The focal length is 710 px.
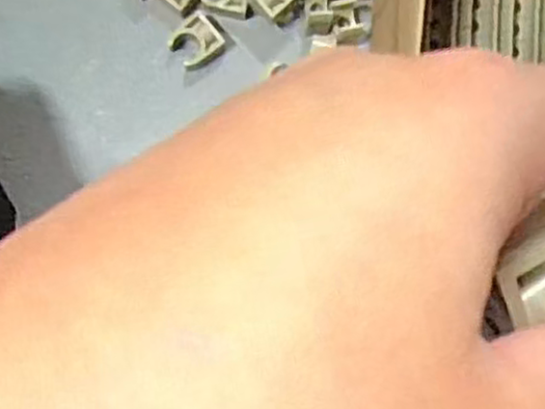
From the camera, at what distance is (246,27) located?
47.5cm

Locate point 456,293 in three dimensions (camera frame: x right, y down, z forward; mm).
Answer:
(20, 10, 79)

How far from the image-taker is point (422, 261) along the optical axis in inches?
3.00

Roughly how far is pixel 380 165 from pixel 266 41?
1.347ft

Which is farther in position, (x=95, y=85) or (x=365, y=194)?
(x=95, y=85)

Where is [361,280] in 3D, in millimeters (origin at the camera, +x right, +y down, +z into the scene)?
(9, 8, 72)

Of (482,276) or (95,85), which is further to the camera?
(95,85)

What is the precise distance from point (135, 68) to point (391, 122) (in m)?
0.408

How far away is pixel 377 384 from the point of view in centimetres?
6.9

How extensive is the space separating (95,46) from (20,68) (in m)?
0.050

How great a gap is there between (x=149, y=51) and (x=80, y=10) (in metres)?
0.054

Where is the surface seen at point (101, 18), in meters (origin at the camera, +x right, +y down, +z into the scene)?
(-0.113, -0.122, 0.471)

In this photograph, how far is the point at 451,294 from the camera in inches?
3.08

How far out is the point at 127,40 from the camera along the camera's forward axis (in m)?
0.471

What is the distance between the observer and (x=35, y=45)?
1.537ft

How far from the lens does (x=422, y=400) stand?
0.072m

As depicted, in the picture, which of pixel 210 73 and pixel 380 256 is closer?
pixel 380 256

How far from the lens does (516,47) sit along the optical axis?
45.9 cm

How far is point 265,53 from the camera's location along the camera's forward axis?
47.7 cm

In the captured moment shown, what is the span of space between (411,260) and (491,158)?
0.75 inches

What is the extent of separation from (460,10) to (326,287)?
419 mm
